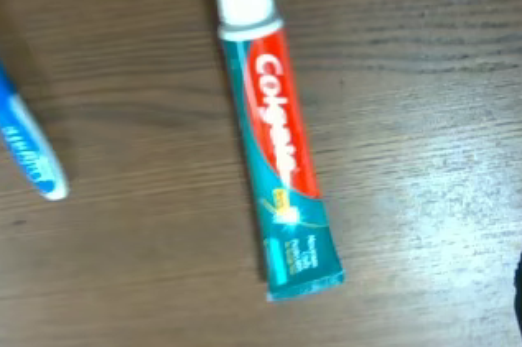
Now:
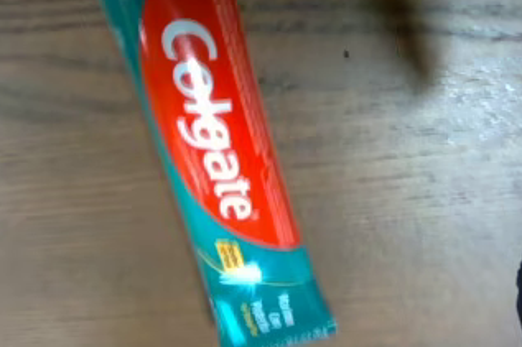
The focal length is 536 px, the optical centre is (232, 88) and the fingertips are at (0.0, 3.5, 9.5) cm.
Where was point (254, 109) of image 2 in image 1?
[296, 108]
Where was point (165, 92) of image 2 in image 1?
[253, 92]
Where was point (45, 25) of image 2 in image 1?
[182, 68]
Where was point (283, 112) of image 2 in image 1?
[308, 116]
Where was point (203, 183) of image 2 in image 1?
[268, 146]
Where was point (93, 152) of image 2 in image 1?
[198, 144]
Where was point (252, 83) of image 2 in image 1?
[295, 95]
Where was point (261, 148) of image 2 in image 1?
[300, 129]
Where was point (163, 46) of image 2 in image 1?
[256, 67]
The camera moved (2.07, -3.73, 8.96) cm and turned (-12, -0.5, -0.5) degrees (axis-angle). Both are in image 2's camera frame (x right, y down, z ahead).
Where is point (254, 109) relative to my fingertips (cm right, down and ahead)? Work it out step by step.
Same point in image 1: (296, 108)
Lens distortion: small
Without the rotation = (296, 108) rotated by (12, 0.5, 0.5) degrees = (302, -5)
Shift in y = -5 - 109 = -114 px
Pixels from centre = -5 - 88 = -93 px
Depth = (focal length * move down - pixels from centre * move ahead) / shift = (536 * (-3.73) - (-93) * 8.96) / (-114) = (-1999.28 - (-833.28)) / (-114) = -1166 / (-114) = 10.2 cm
Right of the camera = (x - centre x) * depth / focal length = (254 - 232) * 10.2 / 536 = 0.4 cm
Down from the camera = (y - centre y) * depth / focal length = (109 - 88) * 10.2 / 536 = 0.4 cm
From the fingertips = (right, down, depth) - fingertips = (0.4, 0.4, 10.2) - (0.0, 3.5, 9.5) = (0.4, -3.1, 0.7) cm
If I closed now, would that point be between the fingertips? no
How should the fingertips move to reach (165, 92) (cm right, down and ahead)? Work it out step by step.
Same point in image 1: (253, 92)
Lens distortion: small
Without the rotation = (253, 92) rotated by (12, 0.5, 0.5) degrees = (259, -22)
Shift in y = -22 - 92 = -114 px
Pixels from centre = -22 - 88 = -110 px
Depth = (focal length * move down - pixels from centre * move ahead) / shift = (536 * (-3.73) - (-110) * 8.96) / (-114) = (-1999.28 - (-985.6)) / (-114) = -1013.68 / (-114) = 8.9 cm
Right of the camera = (x - centre x) * depth / focal length = (165 - 232) * 8.9 / 536 = -1.1 cm
Down from the camera = (y - centre y) * depth / focal length = (92 - 88) * 8.9 / 536 = 0.1 cm
From the fingertips = (right, down, depth) - fingertips = (-1.1, 0.1, 8.9) - (0.0, 3.5, 9.5) = (-1.1, -3.4, -0.6) cm
If I closed now, would that point be between the fingertips? no
